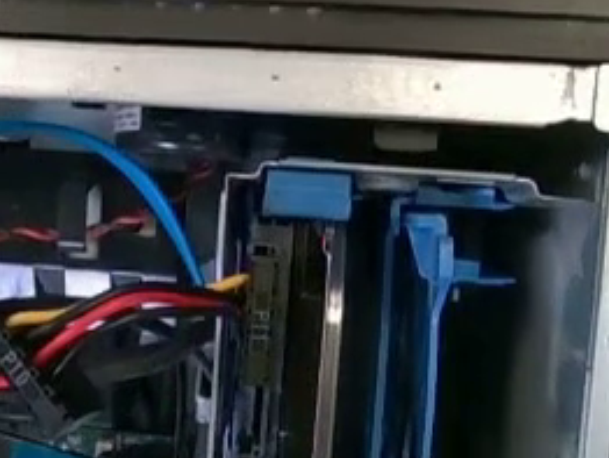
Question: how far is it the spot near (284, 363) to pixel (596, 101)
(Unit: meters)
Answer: 0.074 m

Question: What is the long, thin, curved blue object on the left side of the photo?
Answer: It is a blue cable.

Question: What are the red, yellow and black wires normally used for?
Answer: Supplying electrical power to components

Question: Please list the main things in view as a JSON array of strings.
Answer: ["metal case frame", "blue cable", "bundle of wires", "black connectors", "blue plastic drive brackets", "metal drive cage"]

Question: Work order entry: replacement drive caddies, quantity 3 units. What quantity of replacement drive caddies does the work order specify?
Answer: 3 units

